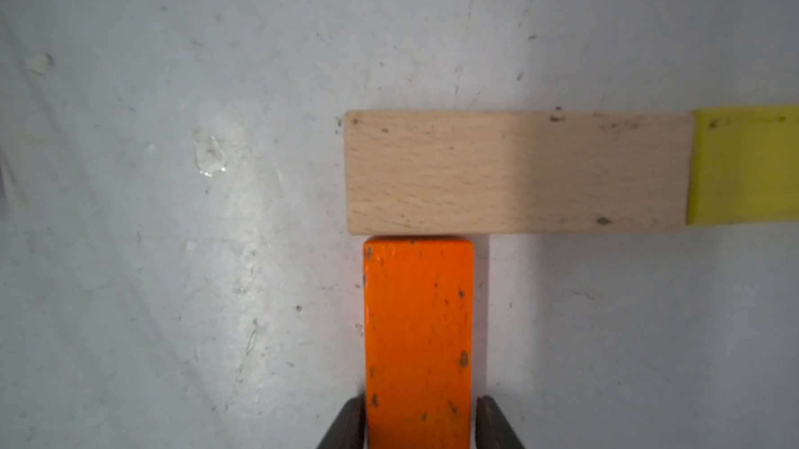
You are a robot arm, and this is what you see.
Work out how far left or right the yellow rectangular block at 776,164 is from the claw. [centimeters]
9.1 cm right

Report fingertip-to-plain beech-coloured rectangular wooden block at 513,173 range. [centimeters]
7.3 cm

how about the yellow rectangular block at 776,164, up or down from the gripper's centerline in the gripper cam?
up

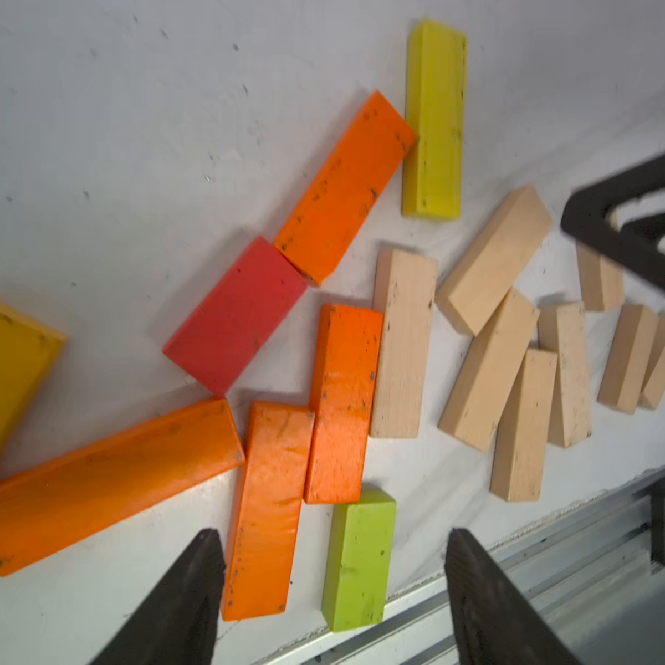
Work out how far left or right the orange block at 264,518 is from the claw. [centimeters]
2.7 cm left

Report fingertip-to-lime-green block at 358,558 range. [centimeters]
10.8 cm

